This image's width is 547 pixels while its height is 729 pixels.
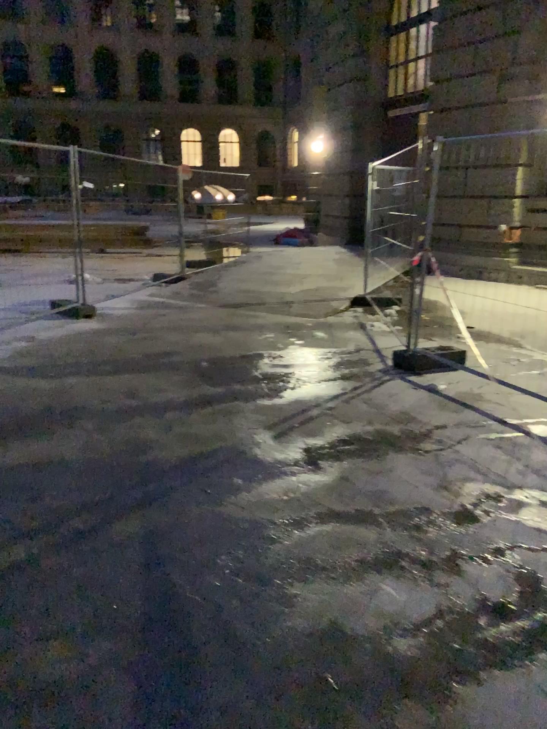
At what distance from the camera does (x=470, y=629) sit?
2156mm

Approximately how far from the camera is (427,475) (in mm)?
3334

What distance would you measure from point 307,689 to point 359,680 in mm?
169

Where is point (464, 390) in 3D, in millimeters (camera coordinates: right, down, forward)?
(1521, 267, 4797)

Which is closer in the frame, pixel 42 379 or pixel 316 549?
pixel 316 549

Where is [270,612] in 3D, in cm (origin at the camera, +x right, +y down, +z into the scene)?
(-1, 93, 221)

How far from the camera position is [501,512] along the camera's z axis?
2.95 m

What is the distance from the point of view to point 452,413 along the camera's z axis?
168 inches

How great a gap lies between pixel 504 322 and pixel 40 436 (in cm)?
333

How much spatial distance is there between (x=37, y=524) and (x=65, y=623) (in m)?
0.73

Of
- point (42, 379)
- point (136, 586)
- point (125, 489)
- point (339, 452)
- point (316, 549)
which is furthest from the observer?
point (42, 379)

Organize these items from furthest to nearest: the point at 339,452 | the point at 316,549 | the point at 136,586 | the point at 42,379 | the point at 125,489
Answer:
1. the point at 42,379
2. the point at 339,452
3. the point at 125,489
4. the point at 316,549
5. the point at 136,586

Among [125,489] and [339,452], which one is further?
[339,452]

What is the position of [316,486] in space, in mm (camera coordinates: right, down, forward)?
(231, 688, 3191)

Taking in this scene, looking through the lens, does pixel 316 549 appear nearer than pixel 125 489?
Yes

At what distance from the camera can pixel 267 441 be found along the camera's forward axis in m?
3.77

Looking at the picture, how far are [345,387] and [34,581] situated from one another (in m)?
2.92

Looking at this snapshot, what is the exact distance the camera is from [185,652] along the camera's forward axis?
200 cm

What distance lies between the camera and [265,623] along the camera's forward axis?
7.04ft

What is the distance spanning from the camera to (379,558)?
2574 millimetres

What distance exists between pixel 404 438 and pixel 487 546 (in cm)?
121

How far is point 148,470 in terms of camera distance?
333cm

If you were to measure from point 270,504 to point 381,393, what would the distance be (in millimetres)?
1915
